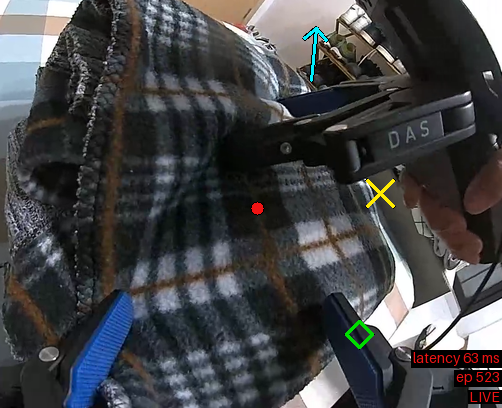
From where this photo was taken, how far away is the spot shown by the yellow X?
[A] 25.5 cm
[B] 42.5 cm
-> [B]
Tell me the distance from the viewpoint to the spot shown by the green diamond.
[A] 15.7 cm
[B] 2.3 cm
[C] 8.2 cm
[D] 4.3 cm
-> [C]
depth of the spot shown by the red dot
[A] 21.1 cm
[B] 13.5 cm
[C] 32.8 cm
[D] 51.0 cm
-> [B]
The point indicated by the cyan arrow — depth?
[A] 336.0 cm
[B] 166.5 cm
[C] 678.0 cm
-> [B]
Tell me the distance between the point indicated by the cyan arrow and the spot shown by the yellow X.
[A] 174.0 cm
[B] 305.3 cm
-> [A]
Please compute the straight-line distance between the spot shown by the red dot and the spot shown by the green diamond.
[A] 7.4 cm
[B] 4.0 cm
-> [A]
